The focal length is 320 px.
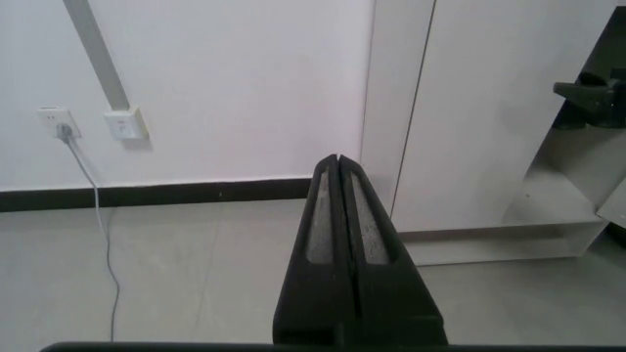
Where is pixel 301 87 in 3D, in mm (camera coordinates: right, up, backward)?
(-16, 171, -587)

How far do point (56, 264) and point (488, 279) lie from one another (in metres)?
0.838

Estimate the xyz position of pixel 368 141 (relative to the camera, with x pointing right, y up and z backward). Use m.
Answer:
(0.108, 0.074, -0.599)

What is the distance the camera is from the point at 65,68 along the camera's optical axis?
0.535 m

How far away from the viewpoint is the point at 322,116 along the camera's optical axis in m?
0.625

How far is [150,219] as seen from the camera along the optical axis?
0.687 metres

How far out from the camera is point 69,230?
0.664m

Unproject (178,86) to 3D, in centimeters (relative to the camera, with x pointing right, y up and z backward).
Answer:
(-23.6, 16.8, -56.9)

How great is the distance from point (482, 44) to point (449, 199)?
24.0cm

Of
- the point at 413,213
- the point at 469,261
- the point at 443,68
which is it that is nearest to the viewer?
the point at 443,68

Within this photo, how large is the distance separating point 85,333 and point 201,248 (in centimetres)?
22.6

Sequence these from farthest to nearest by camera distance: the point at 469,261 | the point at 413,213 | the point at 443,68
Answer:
the point at 469,261 > the point at 413,213 > the point at 443,68

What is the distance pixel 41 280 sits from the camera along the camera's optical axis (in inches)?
23.23

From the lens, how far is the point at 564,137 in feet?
1.999

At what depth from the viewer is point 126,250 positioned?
0.634 metres

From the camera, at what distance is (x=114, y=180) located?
0.668 meters

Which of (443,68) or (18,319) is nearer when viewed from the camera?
(443,68)

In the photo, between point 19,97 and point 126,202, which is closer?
point 19,97

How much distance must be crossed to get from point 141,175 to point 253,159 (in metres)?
0.239

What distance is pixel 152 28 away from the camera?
513 millimetres

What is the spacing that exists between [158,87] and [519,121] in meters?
0.577

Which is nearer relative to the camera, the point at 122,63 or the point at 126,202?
the point at 122,63

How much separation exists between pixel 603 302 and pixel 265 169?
696mm
